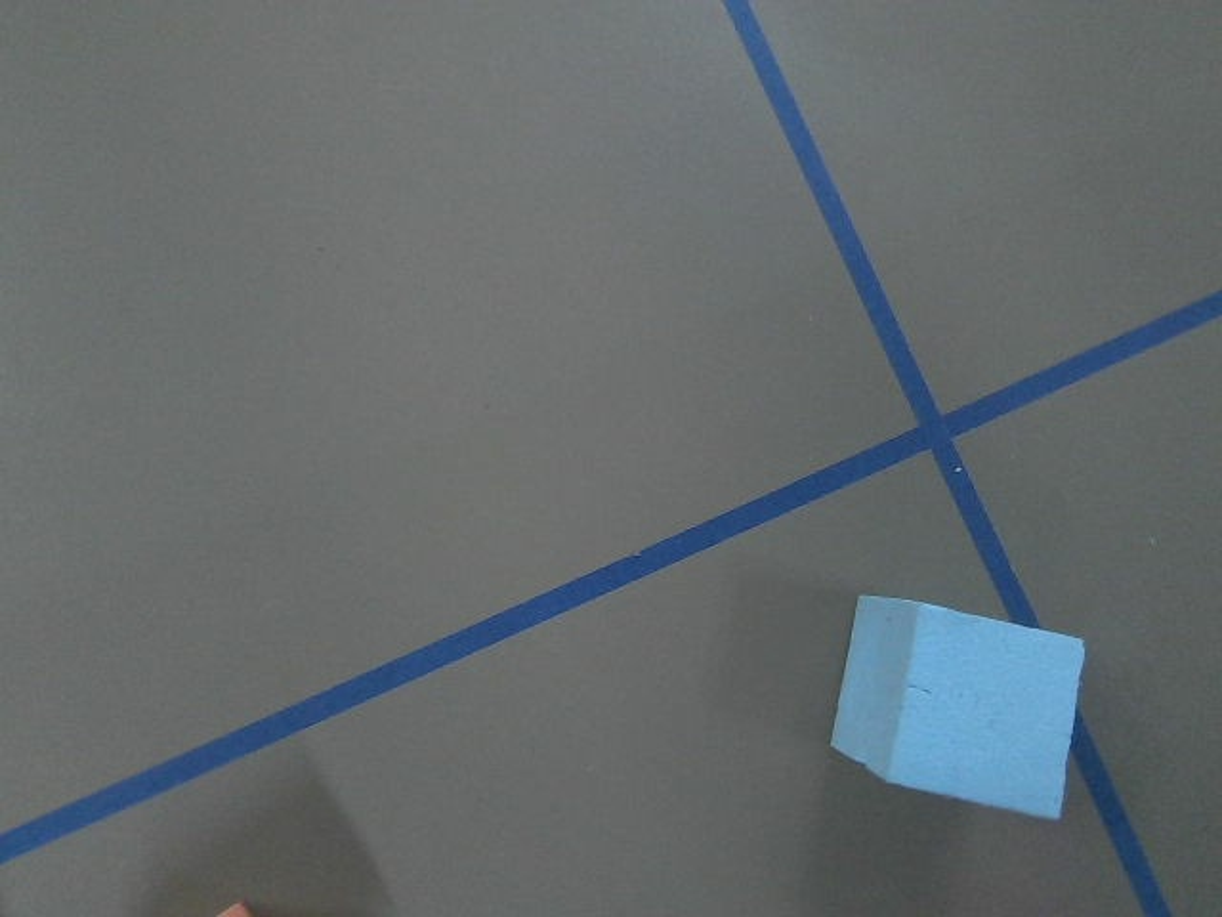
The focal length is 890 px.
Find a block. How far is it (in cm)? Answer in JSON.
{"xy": [957, 705], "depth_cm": 29.0}
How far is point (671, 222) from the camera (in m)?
0.365
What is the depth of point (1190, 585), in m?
0.363
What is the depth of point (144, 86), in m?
0.355
